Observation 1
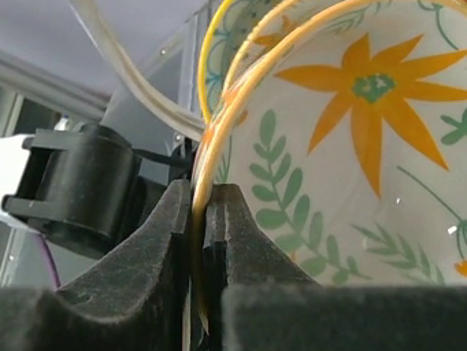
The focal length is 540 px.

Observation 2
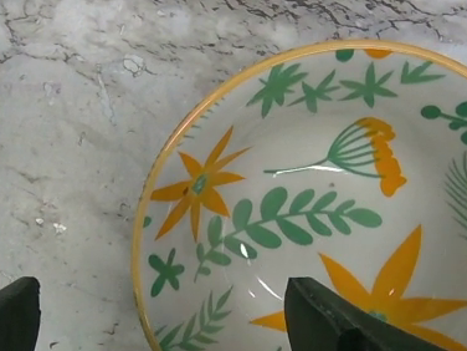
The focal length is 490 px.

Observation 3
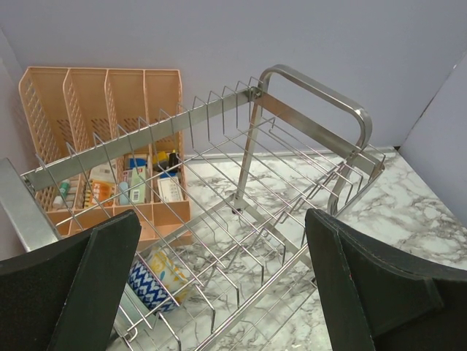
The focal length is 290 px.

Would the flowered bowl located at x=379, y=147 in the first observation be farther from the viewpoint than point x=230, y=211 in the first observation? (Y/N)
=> Y
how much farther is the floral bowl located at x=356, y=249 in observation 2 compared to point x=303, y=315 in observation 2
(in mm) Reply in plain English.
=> 60 millimeters behind.
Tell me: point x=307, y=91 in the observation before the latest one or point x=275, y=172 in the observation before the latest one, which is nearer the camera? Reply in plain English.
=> That's point x=307, y=91 in the observation before the latest one.
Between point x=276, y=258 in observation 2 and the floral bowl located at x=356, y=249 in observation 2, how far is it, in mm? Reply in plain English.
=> They're about 31 millimeters apart.
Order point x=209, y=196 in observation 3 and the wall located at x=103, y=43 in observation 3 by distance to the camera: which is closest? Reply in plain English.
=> The wall located at x=103, y=43 in observation 3 is the nearer one.
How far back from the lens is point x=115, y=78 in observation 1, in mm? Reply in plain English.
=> The depth is 741 millimeters.
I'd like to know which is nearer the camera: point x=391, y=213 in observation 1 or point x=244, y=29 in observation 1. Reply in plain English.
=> That would be point x=391, y=213 in observation 1.
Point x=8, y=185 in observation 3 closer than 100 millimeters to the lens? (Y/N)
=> N
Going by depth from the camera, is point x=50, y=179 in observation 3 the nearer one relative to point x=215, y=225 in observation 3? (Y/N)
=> Y
